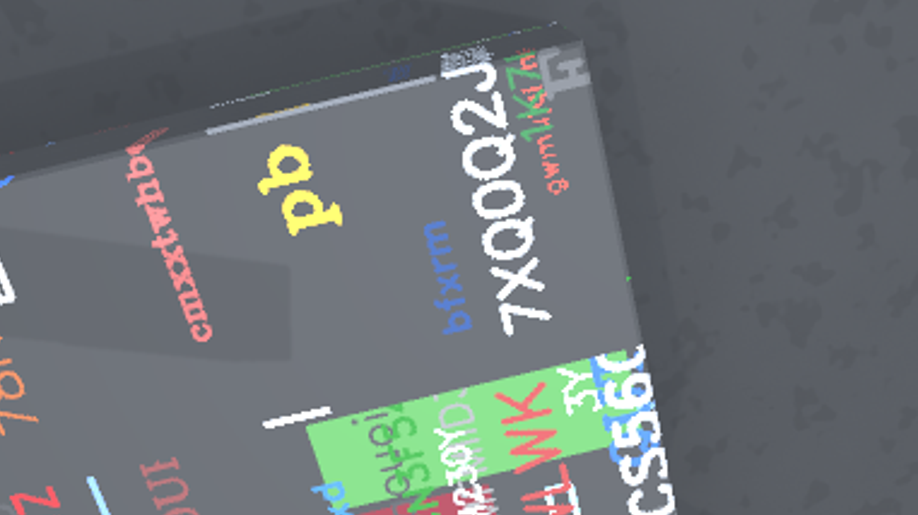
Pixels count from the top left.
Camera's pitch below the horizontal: 73°
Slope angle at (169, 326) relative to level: 0°
